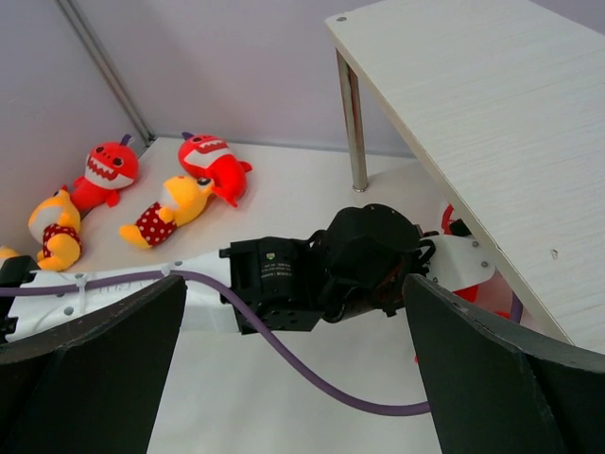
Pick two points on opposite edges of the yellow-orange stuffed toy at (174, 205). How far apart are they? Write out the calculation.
True span ≈ 18.4 cm
Endpoints: (135, 245), (201, 178)
Span in pixels = √((201 − 135)² + (245 − 178)²) = 94 px
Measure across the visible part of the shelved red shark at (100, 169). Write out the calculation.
True span ≈ 9.9 cm
Endpoints: (87, 160), (123, 187)
Span in pixels = √((123 − 87)² + (187 − 160)²) = 45 px
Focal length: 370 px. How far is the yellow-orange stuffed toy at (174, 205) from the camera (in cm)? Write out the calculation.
Depth = focal length × true span / span in pixels = 370 × 18.4 / 94 = 72.4 cm
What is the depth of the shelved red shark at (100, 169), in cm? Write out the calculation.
Depth = focal length × true span / span in pixels = 370 × 9.9 / 45 = 81.4 cm
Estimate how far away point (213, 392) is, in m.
0.538
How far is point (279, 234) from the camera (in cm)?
71.4
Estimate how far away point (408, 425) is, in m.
0.460
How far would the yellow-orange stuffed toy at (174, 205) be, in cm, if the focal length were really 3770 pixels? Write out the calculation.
Depth = focal length × true span / span in pixels = 3770 × 18.4 / 94 = 738.0 cm
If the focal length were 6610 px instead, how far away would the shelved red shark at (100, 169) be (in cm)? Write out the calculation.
Depth = focal length × true span / span in pixels = 6610 × 9.9 / 45 = 1454.2 cm
